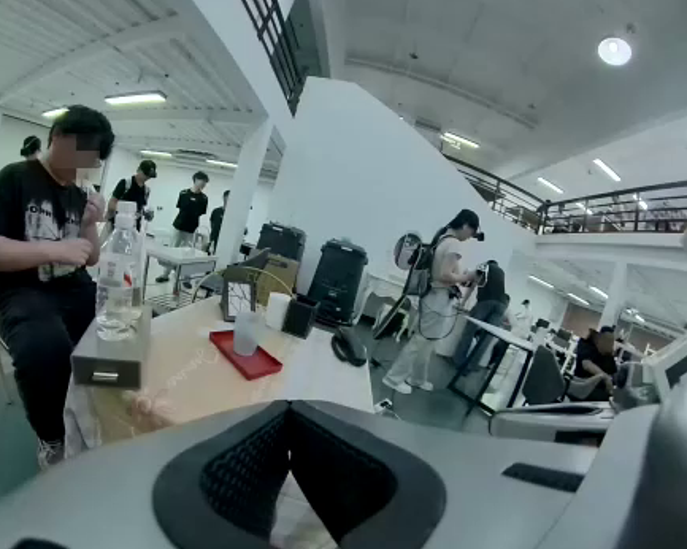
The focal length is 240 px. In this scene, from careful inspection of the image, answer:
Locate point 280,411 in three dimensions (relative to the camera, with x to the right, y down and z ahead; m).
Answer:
(-0.024, 0.057, 0.087)

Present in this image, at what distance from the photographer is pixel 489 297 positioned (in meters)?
2.91

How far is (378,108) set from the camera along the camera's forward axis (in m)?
3.35

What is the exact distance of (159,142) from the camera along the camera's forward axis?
11.518ft

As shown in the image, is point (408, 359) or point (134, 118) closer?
point (408, 359)

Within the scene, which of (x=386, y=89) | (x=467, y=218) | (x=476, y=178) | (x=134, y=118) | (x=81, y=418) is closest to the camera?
(x=81, y=418)

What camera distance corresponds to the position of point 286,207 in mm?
3355

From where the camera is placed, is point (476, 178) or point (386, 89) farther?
point (476, 178)

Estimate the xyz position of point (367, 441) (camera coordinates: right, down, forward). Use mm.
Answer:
(10, 54, 70)

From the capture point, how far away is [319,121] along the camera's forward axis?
331.3 cm

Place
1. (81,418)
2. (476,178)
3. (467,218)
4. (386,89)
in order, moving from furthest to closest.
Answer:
1. (476,178)
2. (386,89)
3. (467,218)
4. (81,418)

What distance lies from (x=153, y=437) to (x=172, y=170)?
5586 millimetres

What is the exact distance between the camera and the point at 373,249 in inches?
137.42

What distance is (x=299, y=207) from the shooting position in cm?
336.0

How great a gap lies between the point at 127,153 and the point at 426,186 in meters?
5.88

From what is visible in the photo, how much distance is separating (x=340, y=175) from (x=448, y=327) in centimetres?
255.1

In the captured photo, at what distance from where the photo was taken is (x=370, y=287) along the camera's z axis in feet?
10.98

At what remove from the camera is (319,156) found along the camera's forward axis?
334.3cm

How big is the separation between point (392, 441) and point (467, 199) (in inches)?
166.05

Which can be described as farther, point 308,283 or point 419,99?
point 419,99

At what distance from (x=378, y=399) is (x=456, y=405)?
0.87 metres

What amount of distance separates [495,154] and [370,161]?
325.9 centimetres

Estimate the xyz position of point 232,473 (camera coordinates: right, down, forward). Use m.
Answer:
(-0.032, 0.064, 0.056)
